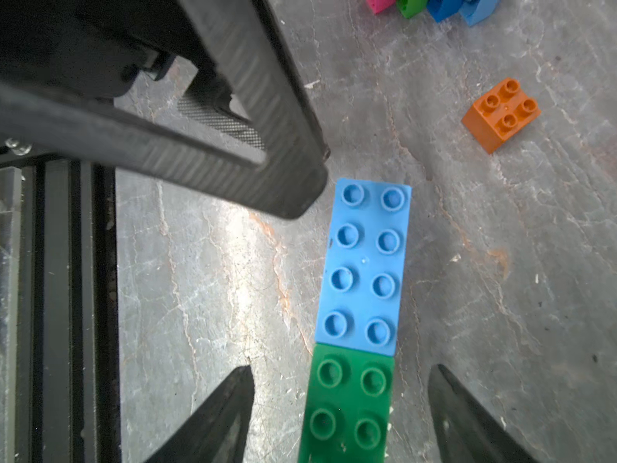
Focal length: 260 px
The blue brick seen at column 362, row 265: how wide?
About 0.031 m, judging by the image.
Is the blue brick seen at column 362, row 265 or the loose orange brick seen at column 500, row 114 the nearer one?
The blue brick is nearer the lens.
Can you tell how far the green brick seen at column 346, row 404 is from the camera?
Maybe 0.095 m.
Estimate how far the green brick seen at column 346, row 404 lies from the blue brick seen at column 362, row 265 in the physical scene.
About 0.048 m, straight-line.
